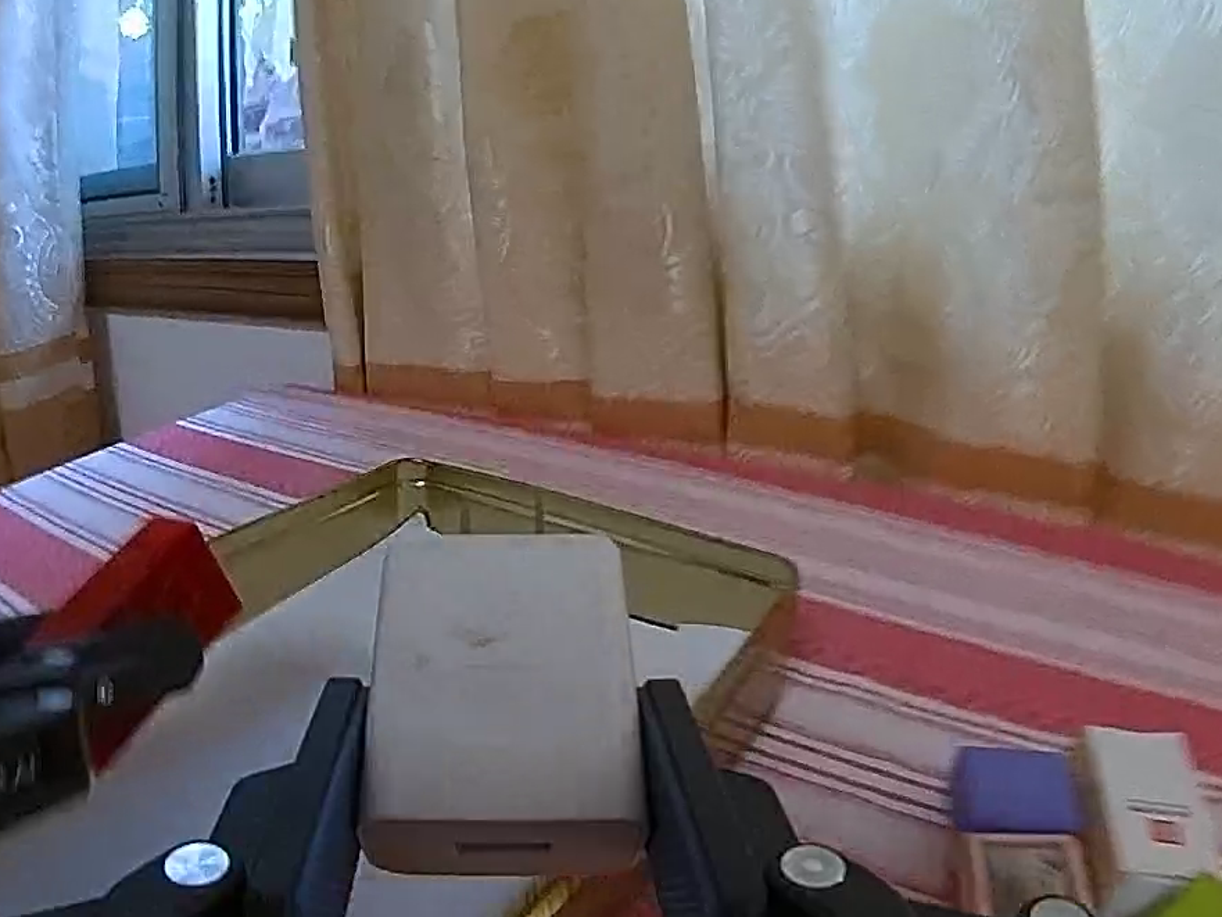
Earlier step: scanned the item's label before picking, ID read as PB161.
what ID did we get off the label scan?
The label scan read PB161.
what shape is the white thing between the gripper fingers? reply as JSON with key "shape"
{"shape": "rectangular block with rounded corners"}
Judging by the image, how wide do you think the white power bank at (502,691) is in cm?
3.5 centimetres.
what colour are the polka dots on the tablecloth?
No polka dots, it's striped.
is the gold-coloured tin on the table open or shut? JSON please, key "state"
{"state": "open"}
